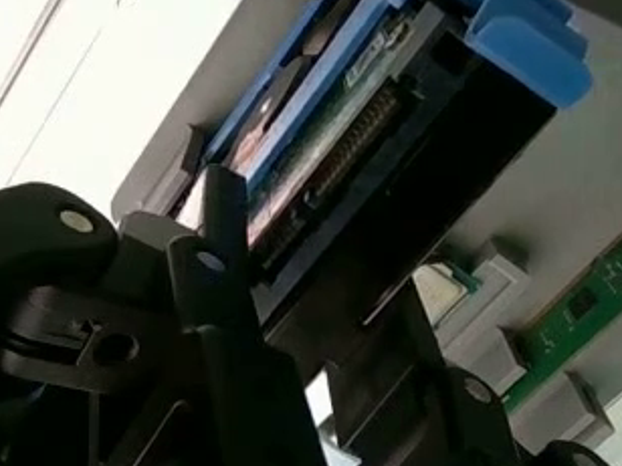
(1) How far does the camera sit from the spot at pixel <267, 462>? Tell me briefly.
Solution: Looks like 7.7cm.
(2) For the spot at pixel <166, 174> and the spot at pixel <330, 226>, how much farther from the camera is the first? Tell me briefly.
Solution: About 14.6cm.
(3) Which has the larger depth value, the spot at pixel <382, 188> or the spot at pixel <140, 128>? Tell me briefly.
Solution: The spot at pixel <140, 128> is further away.
